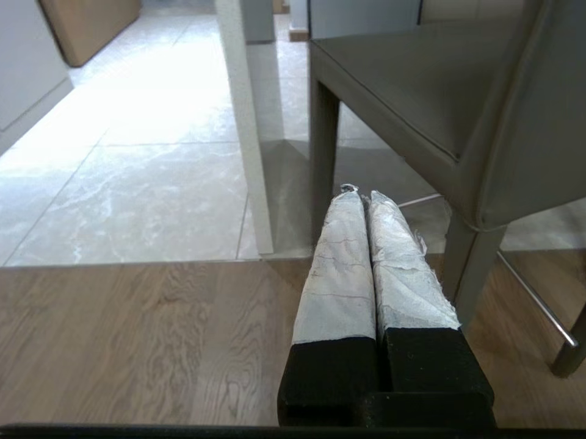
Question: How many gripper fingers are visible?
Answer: There are two gripper fingers visible.

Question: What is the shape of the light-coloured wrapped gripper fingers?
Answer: Long and tapered

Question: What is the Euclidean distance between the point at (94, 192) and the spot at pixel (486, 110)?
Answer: about 4.2 feet

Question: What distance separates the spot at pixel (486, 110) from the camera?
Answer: about 0.9 feet

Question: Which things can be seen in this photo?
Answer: The photo shows a chair, a pale upright leg, a tiled floor, a wood-look floor, parts of cabinets or furniture, and the gripper's fingers.

